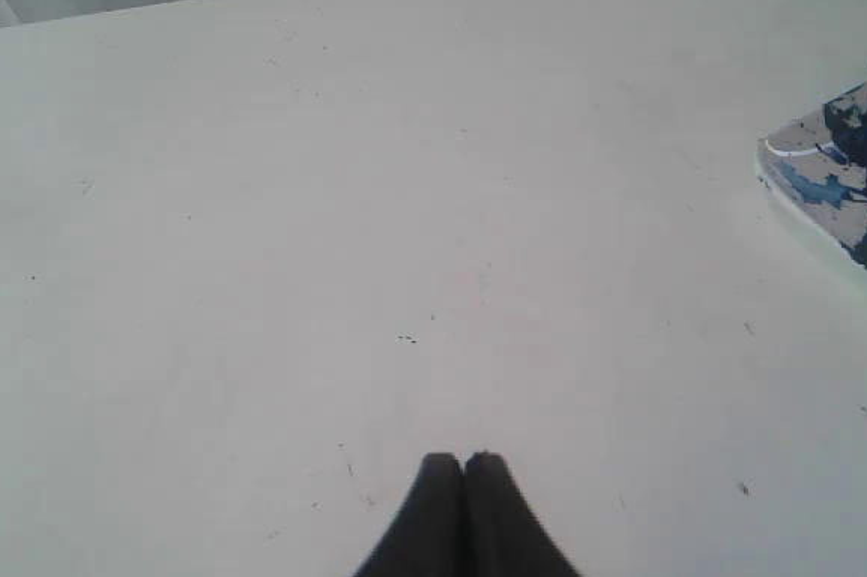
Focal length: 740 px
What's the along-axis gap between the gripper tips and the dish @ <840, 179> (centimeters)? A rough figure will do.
about 24 centimeters
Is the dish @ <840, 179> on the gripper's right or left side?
right
